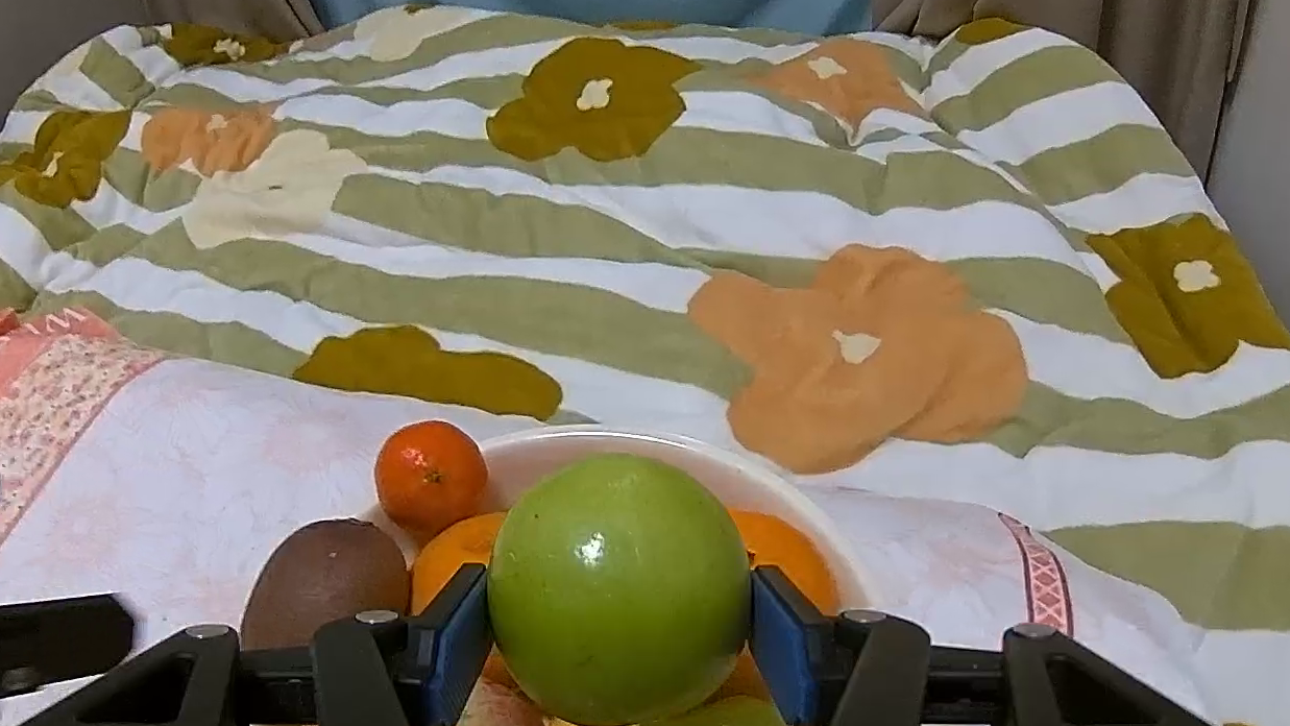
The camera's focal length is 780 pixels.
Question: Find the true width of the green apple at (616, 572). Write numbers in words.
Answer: four centimetres

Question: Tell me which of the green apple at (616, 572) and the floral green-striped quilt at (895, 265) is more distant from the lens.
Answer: the floral green-striped quilt

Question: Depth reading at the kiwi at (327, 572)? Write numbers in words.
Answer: twenty-one centimetres

